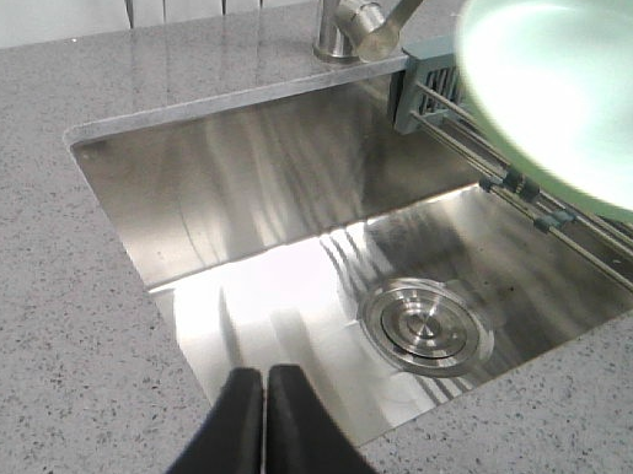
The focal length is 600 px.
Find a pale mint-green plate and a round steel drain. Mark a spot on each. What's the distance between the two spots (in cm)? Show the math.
Pale mint-green plate: at (566, 66), depth ~ 35.0 cm
Round steel drain: at (420, 324), depth ~ 63.6 cm
Difference in the image plane ~ 18.2 cm
Depth difference = 63.6 - 35.0 = 28.6 cm
Distance = sqrt(difference in the image plane**2 + depth difference**2) = sqrt(18.2**2 + 28.6**2) = 33.9 cm
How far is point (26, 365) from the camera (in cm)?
31.9
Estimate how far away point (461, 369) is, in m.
0.597
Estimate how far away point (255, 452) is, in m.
0.086
